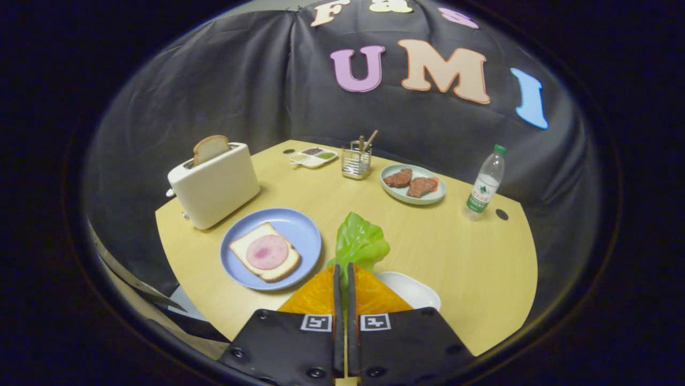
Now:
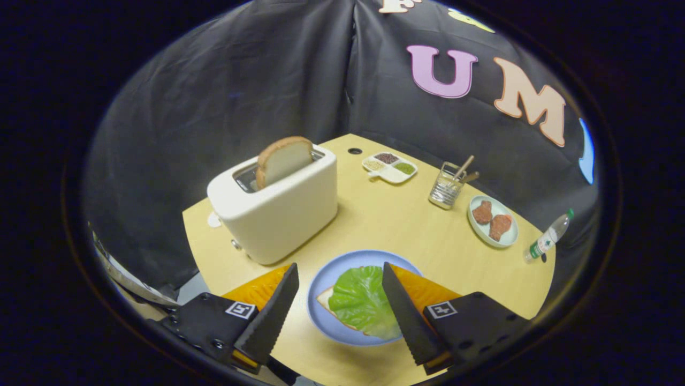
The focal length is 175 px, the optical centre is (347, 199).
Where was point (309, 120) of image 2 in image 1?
[255, 133]
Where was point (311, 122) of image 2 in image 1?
[256, 134]
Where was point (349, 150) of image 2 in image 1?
[284, 151]
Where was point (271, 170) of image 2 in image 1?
[202, 155]
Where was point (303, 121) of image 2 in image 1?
[249, 135]
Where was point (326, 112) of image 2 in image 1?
[268, 124]
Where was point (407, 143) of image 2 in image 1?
[340, 140]
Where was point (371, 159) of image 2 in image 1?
[298, 154]
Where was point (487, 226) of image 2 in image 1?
[405, 188]
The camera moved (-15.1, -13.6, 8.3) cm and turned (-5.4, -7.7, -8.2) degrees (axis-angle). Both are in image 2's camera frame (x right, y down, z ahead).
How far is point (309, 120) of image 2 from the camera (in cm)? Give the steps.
Same point in image 1: (255, 133)
Lens distortion: too large to triangulate
Depth by eye ≈ 74.2 cm
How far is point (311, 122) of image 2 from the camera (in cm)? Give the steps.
Same point in image 1: (256, 134)
Lens distortion: too large to triangulate
Depth by eye ≈ 75.2 cm
